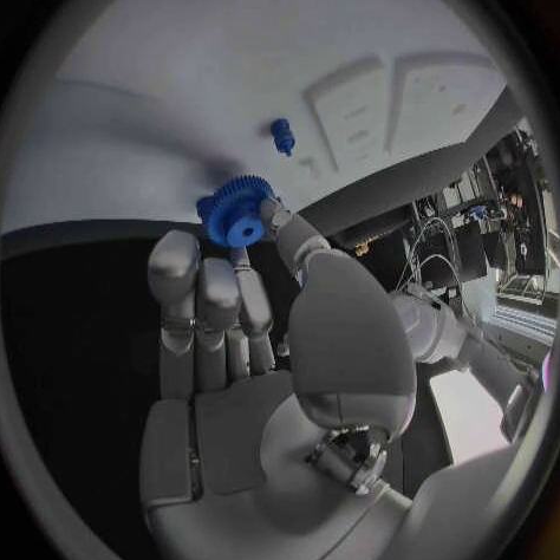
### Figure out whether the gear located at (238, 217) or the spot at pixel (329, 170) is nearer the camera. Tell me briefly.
Going with the gear located at (238, 217).

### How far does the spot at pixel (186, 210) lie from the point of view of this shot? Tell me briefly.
144 mm from the camera.

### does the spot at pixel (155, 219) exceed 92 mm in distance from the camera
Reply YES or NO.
YES

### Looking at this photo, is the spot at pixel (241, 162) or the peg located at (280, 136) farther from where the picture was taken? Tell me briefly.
Probably the spot at pixel (241, 162).

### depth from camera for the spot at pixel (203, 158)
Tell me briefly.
That's 96 mm.

